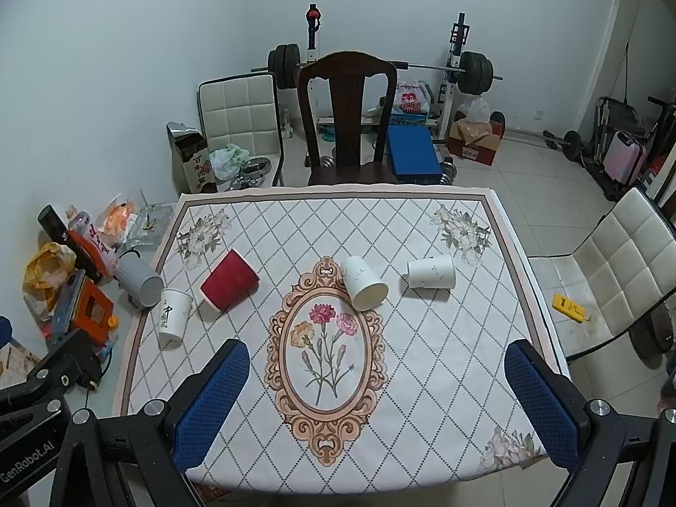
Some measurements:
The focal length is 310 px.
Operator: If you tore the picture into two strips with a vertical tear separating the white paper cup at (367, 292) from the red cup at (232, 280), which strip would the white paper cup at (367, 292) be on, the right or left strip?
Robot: right
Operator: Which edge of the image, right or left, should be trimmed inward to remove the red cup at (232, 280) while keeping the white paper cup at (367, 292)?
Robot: left
